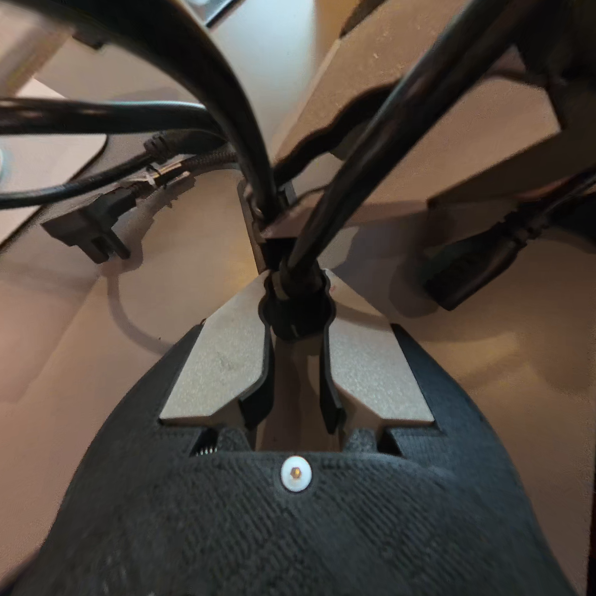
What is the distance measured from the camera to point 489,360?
0.160 m

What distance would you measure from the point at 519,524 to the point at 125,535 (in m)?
0.070

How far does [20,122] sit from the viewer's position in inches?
2.43

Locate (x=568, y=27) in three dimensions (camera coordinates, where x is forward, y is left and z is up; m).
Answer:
(0.071, -0.077, 0.077)

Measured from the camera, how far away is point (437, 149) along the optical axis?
0.277 ft

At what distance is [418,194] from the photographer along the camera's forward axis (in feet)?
0.289

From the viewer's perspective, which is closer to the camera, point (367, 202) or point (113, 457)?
point (113, 457)

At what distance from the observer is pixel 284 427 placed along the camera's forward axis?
156mm

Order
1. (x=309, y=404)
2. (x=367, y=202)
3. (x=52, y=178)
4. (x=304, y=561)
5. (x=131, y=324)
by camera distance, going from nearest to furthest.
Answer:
(x=304, y=561), (x=367, y=202), (x=309, y=404), (x=131, y=324), (x=52, y=178)

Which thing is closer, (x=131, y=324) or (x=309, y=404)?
(x=309, y=404)

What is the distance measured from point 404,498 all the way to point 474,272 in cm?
14.5

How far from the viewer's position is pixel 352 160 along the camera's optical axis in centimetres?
6.3

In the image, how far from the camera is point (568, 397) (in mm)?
151

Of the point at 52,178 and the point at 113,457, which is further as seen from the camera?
the point at 52,178

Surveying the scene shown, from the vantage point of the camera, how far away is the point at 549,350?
159 millimetres

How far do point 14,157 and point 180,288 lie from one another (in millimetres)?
201

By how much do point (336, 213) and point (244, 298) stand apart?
0.055m

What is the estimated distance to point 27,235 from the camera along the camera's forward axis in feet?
0.665

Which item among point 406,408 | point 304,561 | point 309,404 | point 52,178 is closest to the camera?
point 304,561

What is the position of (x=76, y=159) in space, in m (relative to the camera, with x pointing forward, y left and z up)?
(0.217, 0.190, 0.119)

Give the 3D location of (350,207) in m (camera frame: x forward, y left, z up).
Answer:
(0.070, -0.014, 0.025)

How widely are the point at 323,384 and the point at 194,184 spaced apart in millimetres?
199

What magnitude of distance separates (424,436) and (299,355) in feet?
0.363
